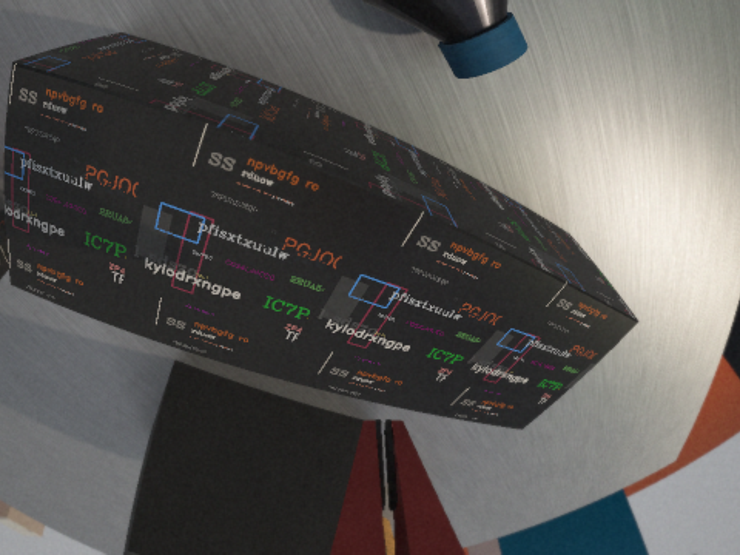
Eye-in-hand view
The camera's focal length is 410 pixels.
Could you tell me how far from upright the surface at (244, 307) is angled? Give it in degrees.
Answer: 90°
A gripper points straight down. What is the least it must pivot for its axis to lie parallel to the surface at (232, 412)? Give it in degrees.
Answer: 0°
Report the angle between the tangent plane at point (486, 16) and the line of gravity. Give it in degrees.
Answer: 58°
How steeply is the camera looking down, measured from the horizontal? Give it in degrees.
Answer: 52°
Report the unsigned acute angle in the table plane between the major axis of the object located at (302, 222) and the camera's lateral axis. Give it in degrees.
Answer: 28°
